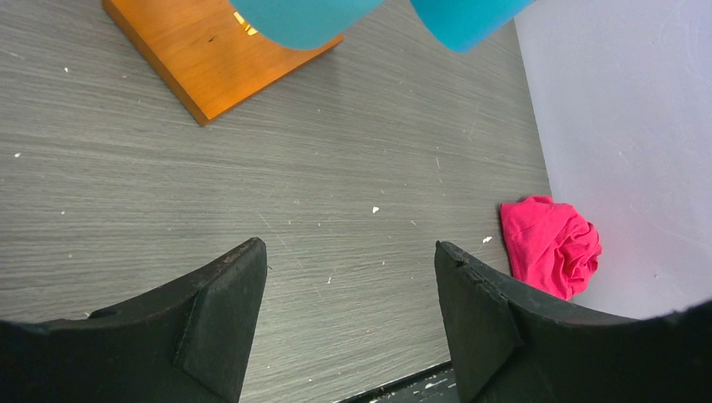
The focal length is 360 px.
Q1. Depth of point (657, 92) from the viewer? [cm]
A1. Approximately 65 centimetres.

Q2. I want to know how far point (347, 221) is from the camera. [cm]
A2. I'd estimate 40 centimetres.

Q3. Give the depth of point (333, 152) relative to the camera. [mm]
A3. Point (333, 152) sits about 408 millimetres away.

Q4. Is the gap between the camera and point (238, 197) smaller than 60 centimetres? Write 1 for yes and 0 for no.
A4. 1

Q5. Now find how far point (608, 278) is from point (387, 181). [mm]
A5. Around 537 millimetres, point to point.

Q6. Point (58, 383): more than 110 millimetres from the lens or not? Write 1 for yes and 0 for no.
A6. 0

